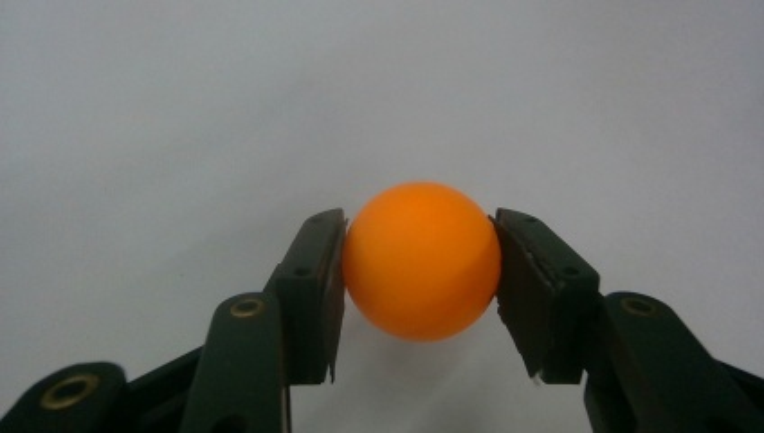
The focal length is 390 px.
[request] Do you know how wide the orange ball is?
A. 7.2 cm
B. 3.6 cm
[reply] B. 3.6 cm
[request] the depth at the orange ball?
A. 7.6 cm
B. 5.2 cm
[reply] A. 7.6 cm
